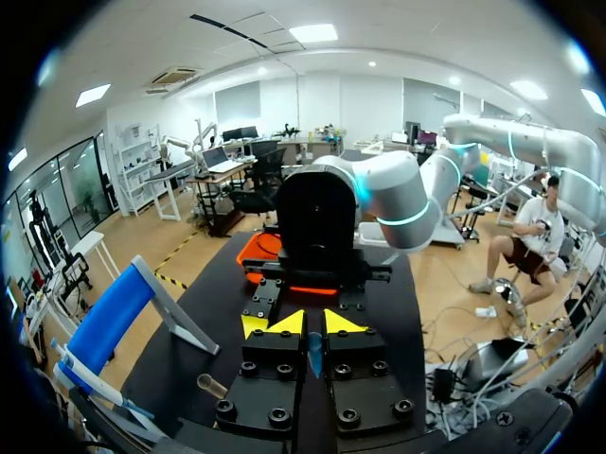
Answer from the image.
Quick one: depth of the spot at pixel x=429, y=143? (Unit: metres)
3.871
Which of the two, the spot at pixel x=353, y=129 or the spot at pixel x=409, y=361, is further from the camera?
spot at pixel x=353, y=129
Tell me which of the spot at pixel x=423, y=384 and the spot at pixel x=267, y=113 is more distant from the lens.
spot at pixel x=267, y=113
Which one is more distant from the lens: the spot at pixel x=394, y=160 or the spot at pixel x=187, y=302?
spot at pixel x=187, y=302
